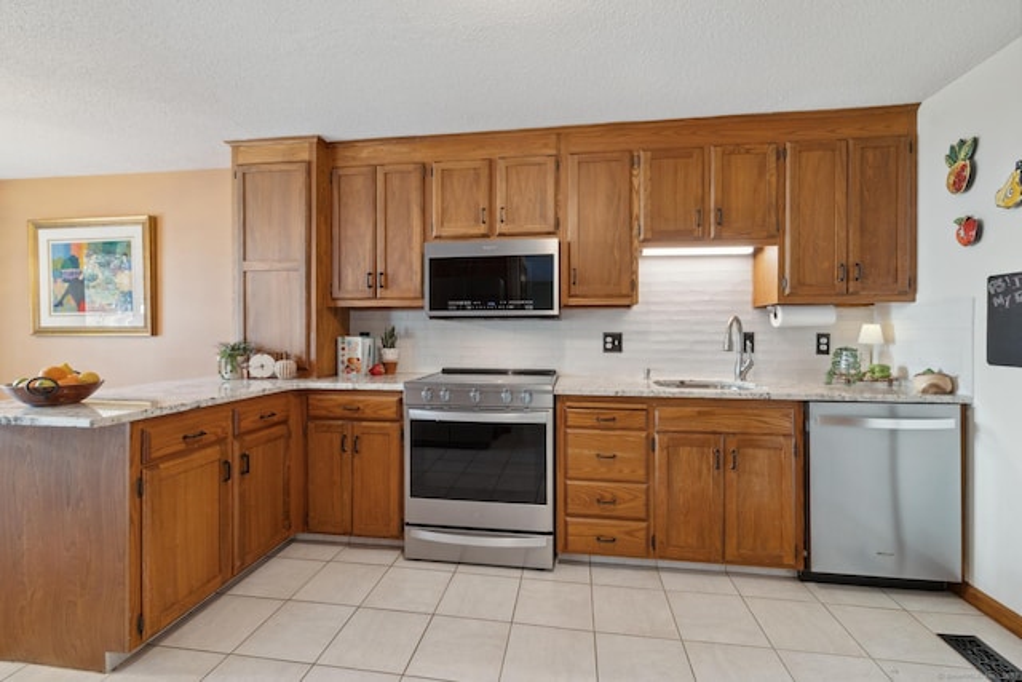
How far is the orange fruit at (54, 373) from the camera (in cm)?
178.9
